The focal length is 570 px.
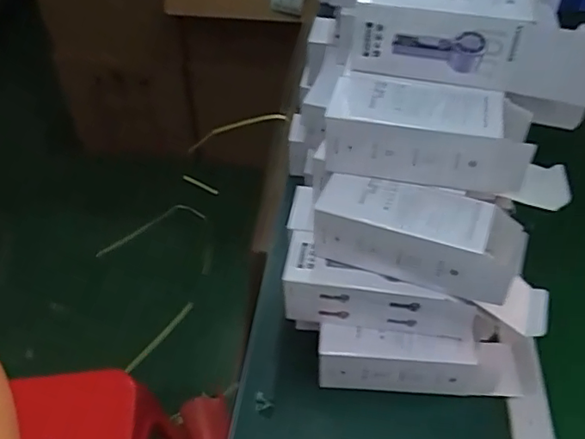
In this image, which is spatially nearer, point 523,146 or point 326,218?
point 523,146

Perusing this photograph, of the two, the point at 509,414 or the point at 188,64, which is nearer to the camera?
the point at 509,414

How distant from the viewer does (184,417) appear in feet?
4.367

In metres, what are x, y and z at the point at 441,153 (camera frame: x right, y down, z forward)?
(0.142, -0.062, 0.536)

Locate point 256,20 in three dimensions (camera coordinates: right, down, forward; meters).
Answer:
(-0.099, -0.553, 1.572)

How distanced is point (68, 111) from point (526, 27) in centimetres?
231.8

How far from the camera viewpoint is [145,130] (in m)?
2.147

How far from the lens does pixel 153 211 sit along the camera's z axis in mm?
2787

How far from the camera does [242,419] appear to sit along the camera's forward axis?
2.055 feet

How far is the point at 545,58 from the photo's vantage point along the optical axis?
52.7cm

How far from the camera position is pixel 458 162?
0.537 meters

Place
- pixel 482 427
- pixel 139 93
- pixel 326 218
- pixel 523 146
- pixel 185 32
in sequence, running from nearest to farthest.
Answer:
pixel 523 146, pixel 326 218, pixel 482 427, pixel 185 32, pixel 139 93

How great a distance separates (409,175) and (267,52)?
1176mm

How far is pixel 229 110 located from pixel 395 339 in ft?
4.629

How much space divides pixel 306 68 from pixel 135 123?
1.468m

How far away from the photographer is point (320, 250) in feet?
1.947

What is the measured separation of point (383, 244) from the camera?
547mm

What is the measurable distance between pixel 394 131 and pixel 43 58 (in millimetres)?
2134

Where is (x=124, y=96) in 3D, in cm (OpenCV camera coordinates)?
(-60.8, -44.3, 204.6)

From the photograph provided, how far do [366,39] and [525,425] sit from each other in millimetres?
443

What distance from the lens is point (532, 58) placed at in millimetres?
532

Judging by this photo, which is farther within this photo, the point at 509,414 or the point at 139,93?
the point at 139,93

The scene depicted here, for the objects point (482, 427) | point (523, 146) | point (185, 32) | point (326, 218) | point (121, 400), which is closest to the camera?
point (523, 146)
